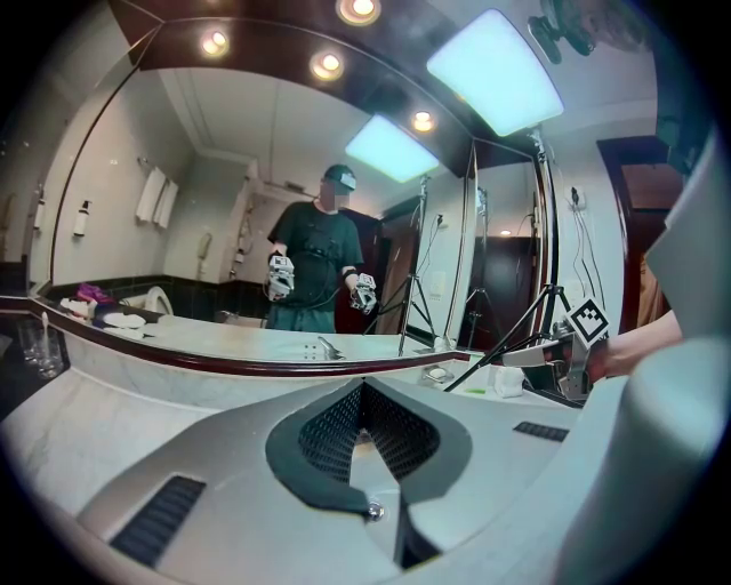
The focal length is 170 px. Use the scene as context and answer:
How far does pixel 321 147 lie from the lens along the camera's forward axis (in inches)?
50.47

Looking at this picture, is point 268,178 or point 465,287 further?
point 268,178

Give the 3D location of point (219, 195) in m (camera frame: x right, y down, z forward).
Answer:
(-1.328, -0.881, 1.215)

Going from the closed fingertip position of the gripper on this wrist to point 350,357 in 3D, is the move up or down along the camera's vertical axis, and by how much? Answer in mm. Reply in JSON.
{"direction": "down", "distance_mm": 245}

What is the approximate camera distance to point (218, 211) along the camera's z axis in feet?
4.055

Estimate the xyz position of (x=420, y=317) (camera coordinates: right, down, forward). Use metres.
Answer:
(0.394, 0.181, 1.115)

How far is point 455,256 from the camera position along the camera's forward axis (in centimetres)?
100.2

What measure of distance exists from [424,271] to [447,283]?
0.191 metres

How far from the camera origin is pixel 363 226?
1.939 m

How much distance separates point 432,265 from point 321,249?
2.383 feet

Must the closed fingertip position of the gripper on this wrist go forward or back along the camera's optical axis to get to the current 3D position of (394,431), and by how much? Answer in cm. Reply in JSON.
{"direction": "back", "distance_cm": 4.2}

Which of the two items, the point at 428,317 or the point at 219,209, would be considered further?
the point at 219,209

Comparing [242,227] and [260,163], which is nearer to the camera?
[260,163]

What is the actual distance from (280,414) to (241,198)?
78.34 inches

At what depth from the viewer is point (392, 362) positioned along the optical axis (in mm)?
462

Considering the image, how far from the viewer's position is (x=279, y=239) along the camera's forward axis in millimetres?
808

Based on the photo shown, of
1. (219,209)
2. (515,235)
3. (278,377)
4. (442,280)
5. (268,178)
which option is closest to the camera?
(278,377)

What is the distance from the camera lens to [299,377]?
1.110ft

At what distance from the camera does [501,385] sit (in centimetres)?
52.1

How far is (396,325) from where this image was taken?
1.365 meters

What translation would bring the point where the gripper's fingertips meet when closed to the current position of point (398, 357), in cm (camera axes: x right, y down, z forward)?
(9.8, 14.5, 37.6)

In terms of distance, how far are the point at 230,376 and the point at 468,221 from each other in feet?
4.264

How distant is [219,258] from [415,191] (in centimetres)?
200.3

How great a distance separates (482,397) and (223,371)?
2.577ft

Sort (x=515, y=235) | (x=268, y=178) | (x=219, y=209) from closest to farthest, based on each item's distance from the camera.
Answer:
(x=515, y=235)
(x=219, y=209)
(x=268, y=178)

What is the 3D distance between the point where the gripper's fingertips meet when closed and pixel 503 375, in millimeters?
756

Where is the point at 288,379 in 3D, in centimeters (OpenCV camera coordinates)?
(-15.8, 19.3, 32.9)
